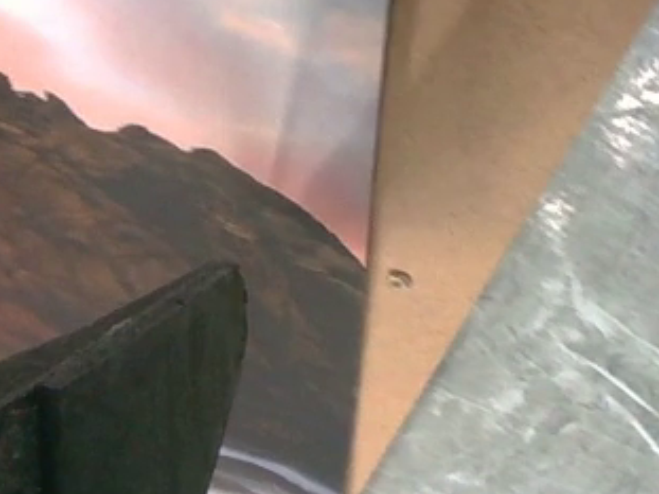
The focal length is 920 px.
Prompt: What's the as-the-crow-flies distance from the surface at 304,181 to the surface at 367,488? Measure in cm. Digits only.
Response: 11.9

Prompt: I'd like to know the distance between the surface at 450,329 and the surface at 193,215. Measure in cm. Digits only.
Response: 5.2

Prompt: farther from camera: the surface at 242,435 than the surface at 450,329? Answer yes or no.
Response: Yes

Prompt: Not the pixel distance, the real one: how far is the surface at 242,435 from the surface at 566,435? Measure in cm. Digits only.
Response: 8.5

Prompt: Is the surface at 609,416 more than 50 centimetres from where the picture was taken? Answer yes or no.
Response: No

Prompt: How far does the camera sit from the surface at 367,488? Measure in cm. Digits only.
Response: 25.0

